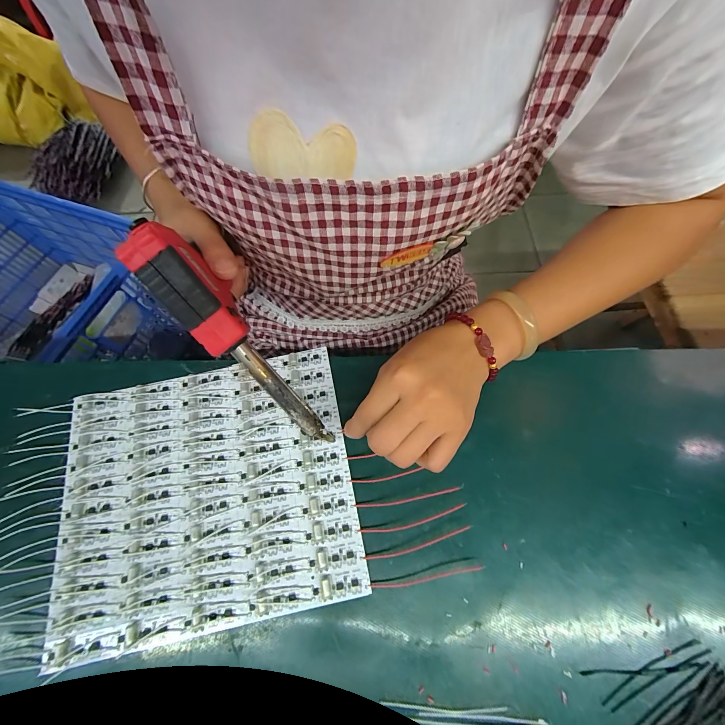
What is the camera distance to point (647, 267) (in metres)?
0.239

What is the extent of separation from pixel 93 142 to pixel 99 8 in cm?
169.1

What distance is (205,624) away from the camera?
0.711 feet

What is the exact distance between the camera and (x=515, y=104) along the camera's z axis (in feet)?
0.551

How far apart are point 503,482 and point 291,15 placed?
317mm

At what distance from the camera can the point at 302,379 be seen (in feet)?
0.911

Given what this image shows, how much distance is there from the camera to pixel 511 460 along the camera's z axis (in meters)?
0.249

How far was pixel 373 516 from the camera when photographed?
0.242m

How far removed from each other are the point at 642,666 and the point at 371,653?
0.181 metres

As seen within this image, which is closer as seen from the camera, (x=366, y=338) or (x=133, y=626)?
(x=133, y=626)

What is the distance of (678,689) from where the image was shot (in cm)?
19.9

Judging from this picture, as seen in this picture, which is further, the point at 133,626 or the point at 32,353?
the point at 32,353

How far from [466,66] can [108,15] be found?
6.63 inches

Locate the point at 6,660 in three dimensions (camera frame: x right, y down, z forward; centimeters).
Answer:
(-24.4, 20.5, 21.0)

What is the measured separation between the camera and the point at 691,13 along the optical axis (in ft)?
0.495

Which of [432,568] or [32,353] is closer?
[432,568]

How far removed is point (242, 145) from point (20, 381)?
320 mm

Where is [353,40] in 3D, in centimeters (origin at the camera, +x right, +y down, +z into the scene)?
(-0.4, -15.7, 14.9)

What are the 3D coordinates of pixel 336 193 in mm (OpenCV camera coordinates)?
(-15, -99, 178)

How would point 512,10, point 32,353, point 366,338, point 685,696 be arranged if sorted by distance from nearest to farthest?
1. point 512,10
2. point 685,696
3. point 366,338
4. point 32,353

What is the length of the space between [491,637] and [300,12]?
14.96 inches

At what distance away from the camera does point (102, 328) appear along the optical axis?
28.13 inches

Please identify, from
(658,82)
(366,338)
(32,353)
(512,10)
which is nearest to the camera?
(512,10)
